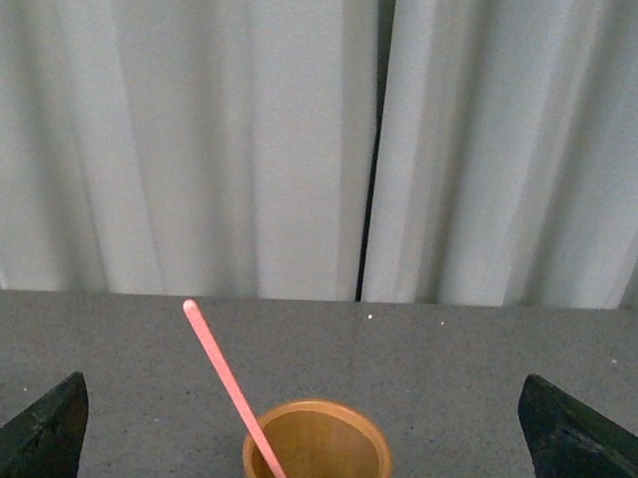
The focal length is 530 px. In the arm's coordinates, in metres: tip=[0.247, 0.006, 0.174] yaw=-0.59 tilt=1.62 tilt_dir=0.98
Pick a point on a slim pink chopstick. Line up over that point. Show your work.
Slim pink chopstick: pixel (234, 395)
Going straight down, the gripper lands: below the image
Gap right in the image ≈ -0.021 m
Gap up in the image ≈ 0.137 m
Image right, in the arm's axes = (cos(yaw), sin(yaw)) = (cos(-0.59), sin(-0.59)) = (0.831, -0.556)
Image up, in the arm's axes = (-sin(yaw), cos(yaw)) = (0.556, 0.831)
Move = gap right × image right + gap up × image up = -0.021 × (0.831, -0.556) + 0.137 × (0.556, 0.831) = (0.059, 0.126) m
Target = tip + move = (0.247, 0.006) + (0.059, 0.126) = (0.306, 0.132) m
Length of the move = √(0.059² + 0.126²) = 0.139 m
Lined up before the move (within 0.02 m)? 0.139 ≥ 0.02, so no
